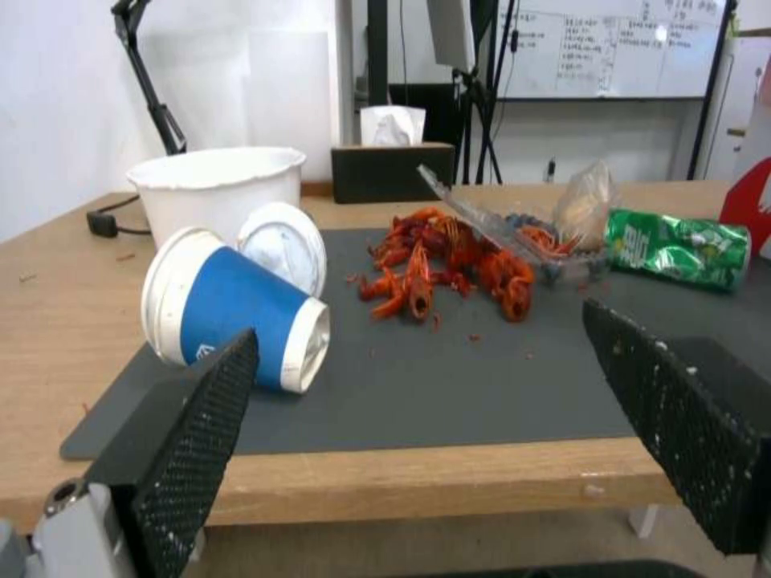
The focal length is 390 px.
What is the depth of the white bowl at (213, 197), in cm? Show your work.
Real size ~ 18.4 cm
Endpoints: (142, 200), (299, 194)
Apparent size = sqrt((299 - 142)**2 + (200 - 194)**2) = 157 px
Distance from the camera = focal length * real size / apparent size = 390 * 18.4 / 157 = 45.7 cm
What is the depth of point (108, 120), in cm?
76.8
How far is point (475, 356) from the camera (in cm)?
34.6
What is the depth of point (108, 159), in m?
0.790
